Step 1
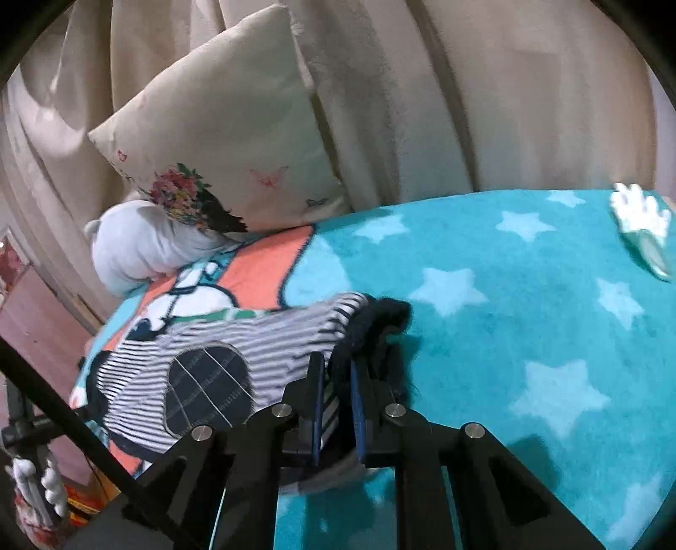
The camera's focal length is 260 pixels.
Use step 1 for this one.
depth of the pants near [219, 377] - 7.0 inches
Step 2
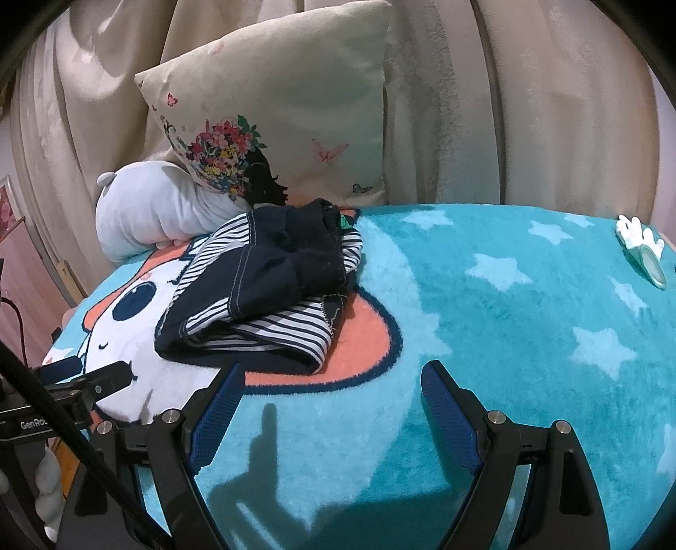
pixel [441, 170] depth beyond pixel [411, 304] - 4.8 inches
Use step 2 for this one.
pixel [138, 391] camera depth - 6.5 inches
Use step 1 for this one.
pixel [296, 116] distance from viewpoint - 8.6 inches
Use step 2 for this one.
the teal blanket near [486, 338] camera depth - 5.7 inches
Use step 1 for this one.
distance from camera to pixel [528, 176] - 9.2 inches
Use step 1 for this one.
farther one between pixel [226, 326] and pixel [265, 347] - Pixel [226, 326]
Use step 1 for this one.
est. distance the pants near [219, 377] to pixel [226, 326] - 1.8 inches
